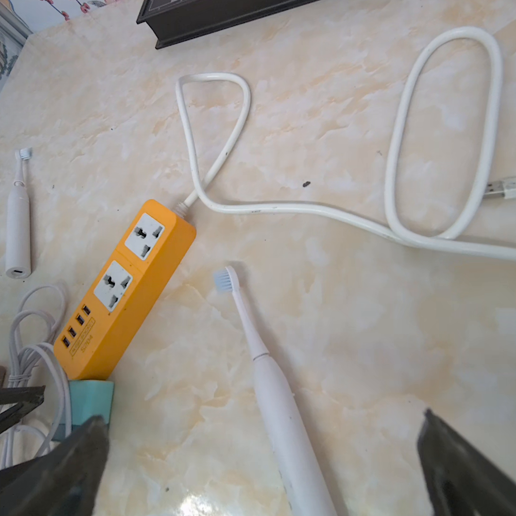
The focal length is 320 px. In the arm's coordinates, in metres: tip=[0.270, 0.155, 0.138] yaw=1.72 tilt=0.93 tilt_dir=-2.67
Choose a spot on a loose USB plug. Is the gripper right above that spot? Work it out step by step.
Loose USB plug: pixel (506, 187)
Where the gripper would land: (343, 419)
Gap right in the image: about 0.116 m
Gap up in the image: about 0.127 m
Image right, in the arm's axes = (cos(yaw), sin(yaw)) = (cos(1.72), sin(1.72)) = (-0.149, 0.989)
Image up, in the arm's axes = (-sin(yaw), cos(yaw)) = (-0.989, -0.149)
Move = gap right * image right + gap up * image up = 0.116 * (-0.149, 0.989) + 0.127 * (-0.989, -0.149) = (-0.143, 0.096) m
New position = tip + move = (0.270, 0.155) + (-0.143, 0.096) = (0.127, 0.251) m
Distance to move = sqrt((-0.143)^2 + 0.096^2) = 0.172 m
Lined up (within 0.02 m)? 0.172 >= 0.02, so no
